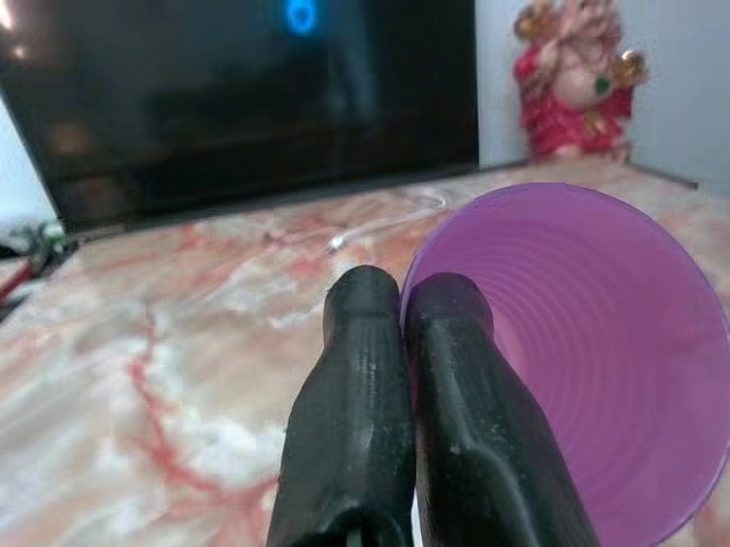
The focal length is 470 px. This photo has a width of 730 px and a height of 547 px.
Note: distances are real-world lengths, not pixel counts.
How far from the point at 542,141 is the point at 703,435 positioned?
1227 mm

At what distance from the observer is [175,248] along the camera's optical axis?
67.8 centimetres

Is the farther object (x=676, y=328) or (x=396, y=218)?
(x=396, y=218)

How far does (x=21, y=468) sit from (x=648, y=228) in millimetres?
396

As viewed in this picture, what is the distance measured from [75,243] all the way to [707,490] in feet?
4.399

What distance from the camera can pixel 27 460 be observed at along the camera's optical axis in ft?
1.064

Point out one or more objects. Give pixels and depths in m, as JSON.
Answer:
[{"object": "cup", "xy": [582, 343], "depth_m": 0.131}]

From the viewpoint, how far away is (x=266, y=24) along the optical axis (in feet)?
3.283

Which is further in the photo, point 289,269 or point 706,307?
point 289,269

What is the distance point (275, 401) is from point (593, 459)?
0.269 m

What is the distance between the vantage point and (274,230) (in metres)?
0.688

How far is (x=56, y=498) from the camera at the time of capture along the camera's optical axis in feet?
0.955

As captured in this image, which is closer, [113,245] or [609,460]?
[609,460]

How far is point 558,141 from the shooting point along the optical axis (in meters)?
1.171

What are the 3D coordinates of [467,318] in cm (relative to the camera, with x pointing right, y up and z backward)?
(1.7, -0.8, -8.1)

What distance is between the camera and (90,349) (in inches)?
17.67

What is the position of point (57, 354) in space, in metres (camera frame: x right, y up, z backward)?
(-0.301, -0.078, -0.448)

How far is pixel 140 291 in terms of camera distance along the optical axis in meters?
0.559
